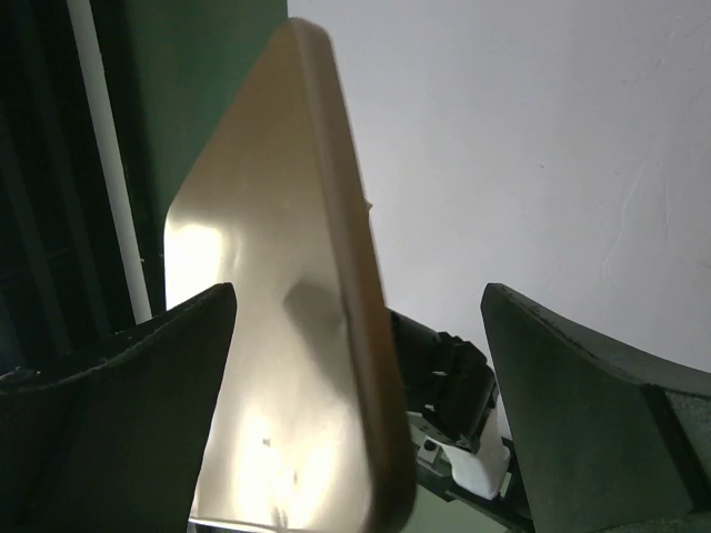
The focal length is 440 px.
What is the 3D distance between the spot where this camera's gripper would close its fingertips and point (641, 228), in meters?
0.573

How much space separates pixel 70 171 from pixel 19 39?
0.328m

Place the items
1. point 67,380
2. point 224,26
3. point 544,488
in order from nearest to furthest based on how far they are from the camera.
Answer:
point 67,380, point 544,488, point 224,26

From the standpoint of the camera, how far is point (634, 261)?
0.590 meters

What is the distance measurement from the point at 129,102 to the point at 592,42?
1.234 m

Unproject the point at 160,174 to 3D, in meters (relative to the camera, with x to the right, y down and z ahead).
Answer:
(-0.626, -0.293, 1.352)

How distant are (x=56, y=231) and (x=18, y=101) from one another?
34.4cm

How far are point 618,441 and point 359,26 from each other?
78.1cm

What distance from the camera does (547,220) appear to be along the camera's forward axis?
2.111 ft

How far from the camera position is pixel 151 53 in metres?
1.225

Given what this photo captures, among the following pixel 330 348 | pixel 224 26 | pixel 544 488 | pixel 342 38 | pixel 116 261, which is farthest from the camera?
pixel 116 261

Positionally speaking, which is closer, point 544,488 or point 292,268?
point 544,488

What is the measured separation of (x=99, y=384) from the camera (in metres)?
0.075

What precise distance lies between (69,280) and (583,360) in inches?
58.73

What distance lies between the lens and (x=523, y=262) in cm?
68.7

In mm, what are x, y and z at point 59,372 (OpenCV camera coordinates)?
(-57, 20, 81)

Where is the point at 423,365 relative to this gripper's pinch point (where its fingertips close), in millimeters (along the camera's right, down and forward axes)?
(54, 65, 215)

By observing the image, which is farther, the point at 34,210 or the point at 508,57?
the point at 34,210

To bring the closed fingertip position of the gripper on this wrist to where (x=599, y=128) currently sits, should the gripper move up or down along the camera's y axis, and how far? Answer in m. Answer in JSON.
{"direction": "up", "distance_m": 0.204}

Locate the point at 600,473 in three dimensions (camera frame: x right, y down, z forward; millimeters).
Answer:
(47, 40, 83)

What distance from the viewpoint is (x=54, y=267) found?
4.065 ft

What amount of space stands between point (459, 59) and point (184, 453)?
67.4 centimetres

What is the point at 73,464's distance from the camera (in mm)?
69

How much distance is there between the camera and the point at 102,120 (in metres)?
1.231

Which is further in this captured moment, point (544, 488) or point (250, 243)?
point (250, 243)

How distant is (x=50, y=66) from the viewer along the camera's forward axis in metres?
1.124

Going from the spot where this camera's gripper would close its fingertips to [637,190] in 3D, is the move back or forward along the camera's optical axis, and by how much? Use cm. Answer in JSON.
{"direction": "forward", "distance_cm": 41.9}
